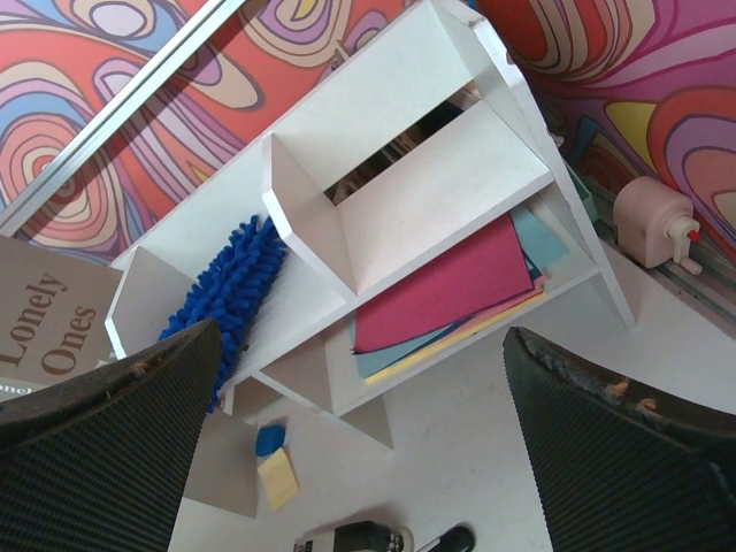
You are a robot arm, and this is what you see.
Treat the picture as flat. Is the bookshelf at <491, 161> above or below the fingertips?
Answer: above
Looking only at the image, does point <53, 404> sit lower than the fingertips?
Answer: yes
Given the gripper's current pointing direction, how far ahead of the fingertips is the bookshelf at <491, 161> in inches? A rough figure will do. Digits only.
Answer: 10
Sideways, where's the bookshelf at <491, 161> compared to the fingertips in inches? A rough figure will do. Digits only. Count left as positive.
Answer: -4
